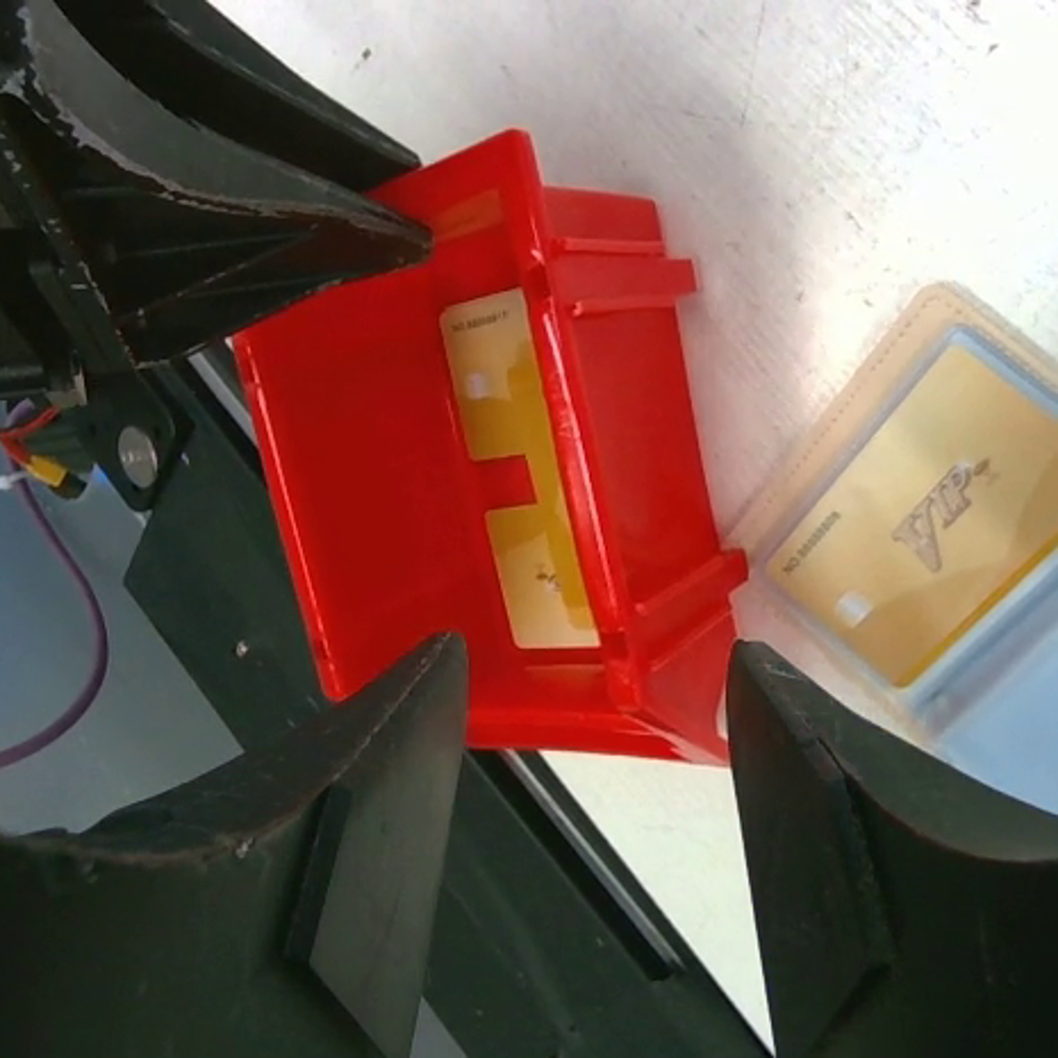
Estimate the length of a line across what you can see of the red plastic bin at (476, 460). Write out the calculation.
Real span ≈ 15.6 cm
Opposite edges: (439, 163), (541, 748)
Span in the image = √((541 - 439)² + (748 - 163)²) = 594 px
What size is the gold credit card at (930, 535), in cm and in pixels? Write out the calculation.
Real span ≈ 8.6 cm
Opposite edges: (842, 638), (1041, 407)
Span in the image = √((1041 - 842)² + (638 - 407)²) = 305 px
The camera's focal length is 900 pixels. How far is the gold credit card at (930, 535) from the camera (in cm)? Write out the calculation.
Distance from the camera = focal length · real span / span in the image = 900 · 8.6 / 305 = 25.4 cm
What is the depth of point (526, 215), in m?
0.203
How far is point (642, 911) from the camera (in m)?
0.350
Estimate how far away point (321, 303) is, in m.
0.263
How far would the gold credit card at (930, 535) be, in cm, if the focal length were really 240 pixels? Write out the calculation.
Distance from the camera = focal length · real span / span in the image = 240 · 8.6 / 305 = 6.8 cm
